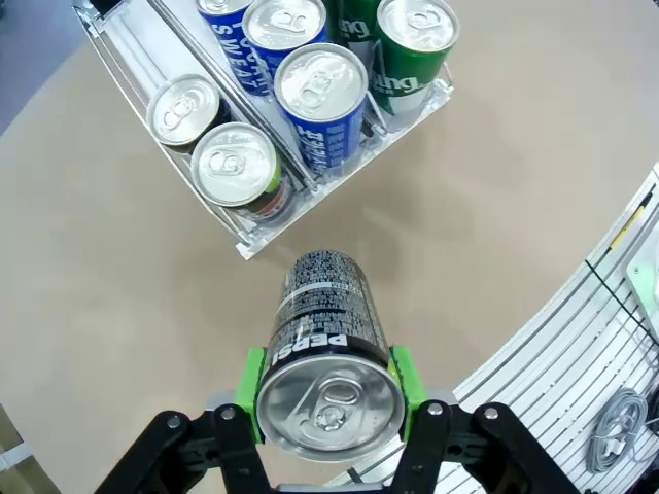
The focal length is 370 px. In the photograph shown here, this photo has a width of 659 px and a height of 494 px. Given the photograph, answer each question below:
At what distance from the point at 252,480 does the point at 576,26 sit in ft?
1.809

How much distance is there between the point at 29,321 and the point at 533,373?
2.217 feet

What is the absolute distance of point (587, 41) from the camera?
34.1 cm

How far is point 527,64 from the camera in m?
0.340

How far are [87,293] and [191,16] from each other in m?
0.331

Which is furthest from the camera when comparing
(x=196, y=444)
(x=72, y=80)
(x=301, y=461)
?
(x=72, y=80)

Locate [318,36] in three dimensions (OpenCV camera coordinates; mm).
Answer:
(-8, -129, 200)

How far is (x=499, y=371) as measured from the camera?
1.505 ft

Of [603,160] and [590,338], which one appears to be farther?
[590,338]

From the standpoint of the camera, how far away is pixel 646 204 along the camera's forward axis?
18.46 inches

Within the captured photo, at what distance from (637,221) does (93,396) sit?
32.25 inches

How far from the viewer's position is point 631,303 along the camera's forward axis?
0.460m

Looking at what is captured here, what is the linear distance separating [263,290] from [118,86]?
11.32 inches

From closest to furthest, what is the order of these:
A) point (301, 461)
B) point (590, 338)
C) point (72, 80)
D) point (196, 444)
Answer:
1. point (196, 444)
2. point (301, 461)
3. point (72, 80)
4. point (590, 338)

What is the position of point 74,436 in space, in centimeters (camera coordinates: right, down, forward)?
(-31.2, 22.8, 33.3)

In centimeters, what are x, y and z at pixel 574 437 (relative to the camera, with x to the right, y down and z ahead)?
(38.9, 30.2, 45.0)

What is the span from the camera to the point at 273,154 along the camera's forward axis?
0.214m

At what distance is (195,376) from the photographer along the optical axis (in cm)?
33.5

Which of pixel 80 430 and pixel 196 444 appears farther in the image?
pixel 80 430

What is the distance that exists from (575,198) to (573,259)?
0.216 feet

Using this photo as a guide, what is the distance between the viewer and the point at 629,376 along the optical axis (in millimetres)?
452

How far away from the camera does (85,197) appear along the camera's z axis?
344 mm
